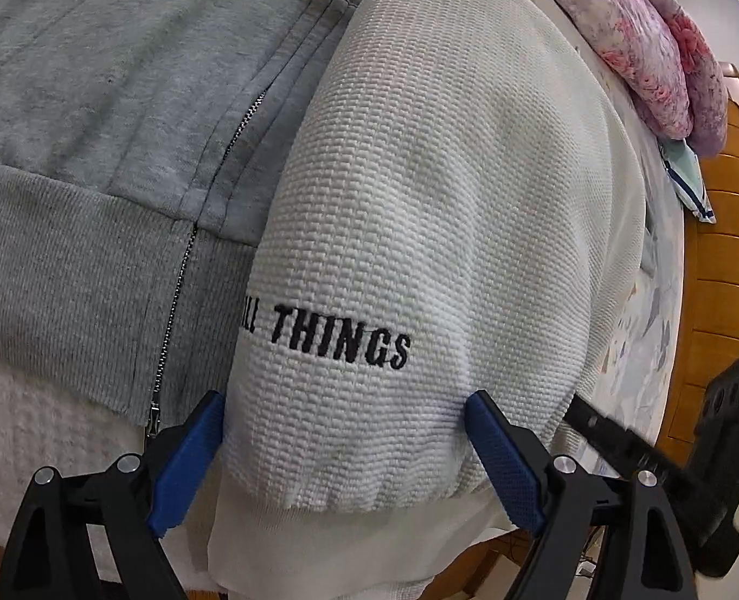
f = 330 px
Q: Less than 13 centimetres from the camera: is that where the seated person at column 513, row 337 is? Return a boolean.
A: not in view
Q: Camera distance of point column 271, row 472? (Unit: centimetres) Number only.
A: 8.6
